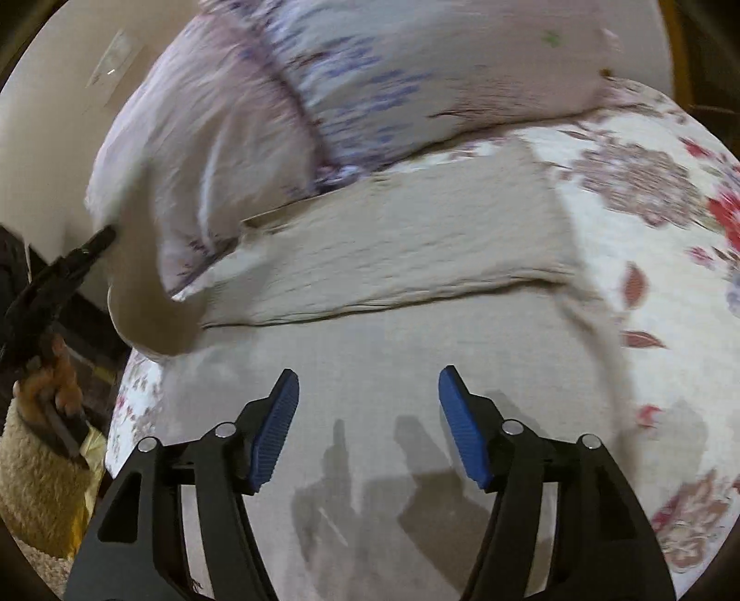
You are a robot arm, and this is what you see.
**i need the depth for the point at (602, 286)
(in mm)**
132 millimeters

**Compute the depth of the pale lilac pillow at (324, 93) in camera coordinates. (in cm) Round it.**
26 centimeters

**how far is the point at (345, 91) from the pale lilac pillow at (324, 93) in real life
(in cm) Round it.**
3 centimeters

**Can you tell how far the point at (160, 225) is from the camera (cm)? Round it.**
36 centimeters

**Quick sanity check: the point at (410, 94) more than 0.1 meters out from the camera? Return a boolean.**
True

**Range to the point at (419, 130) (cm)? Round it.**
28 centimeters

